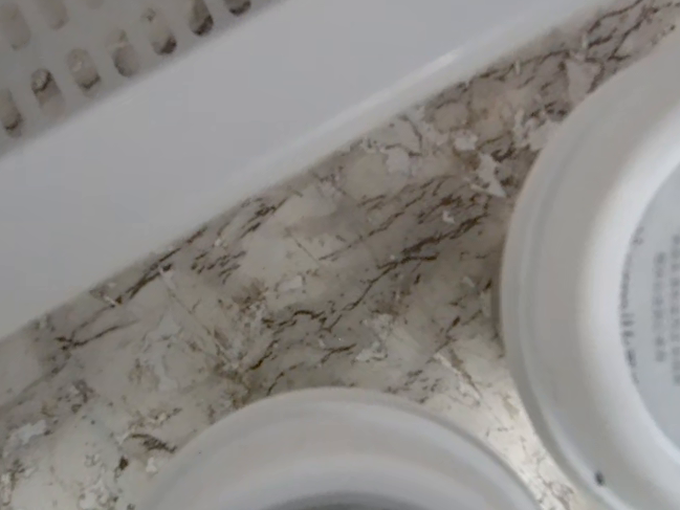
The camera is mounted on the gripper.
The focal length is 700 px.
Input: How far is the surface at (x=95, y=342) from where the picture was taken (centimeters)? Answer in a sentence.
Output: The camera is separated from the surface at (x=95, y=342) by 16.7 cm.
Input: The surface at (x=667, y=147) vs the surface at (x=83, y=375): is the first one nearer the camera?
Output: Yes
Input: How far does the surface at (x=343, y=426) lie from the point of view of this shot (centimeters)? Answer in a sentence.
Output: The depth of the surface at (x=343, y=426) is 9.7 cm.
Input: Tell me the distance from the camera to the surface at (x=140, y=443). [centimeters] Answer in a sentence.
Output: The depth at the surface at (x=140, y=443) is 16.7 cm.
Input: Camera distance of the surface at (x=305, y=306) (centimeters)? Answer in a sentence.
Output: The surface at (x=305, y=306) is at a depth of 17.0 cm.
Input: Quick sanity check: the surface at (x=406, y=124) more than 20 cm out from the camera?
Output: No
Input: Let me check the distance from the surface at (x=667, y=147) to the surface at (x=406, y=124). [centimeters] Answer in a sentence.
Output: The 3D distance between the surface at (x=667, y=147) and the surface at (x=406, y=124) comes to 9.0 cm.
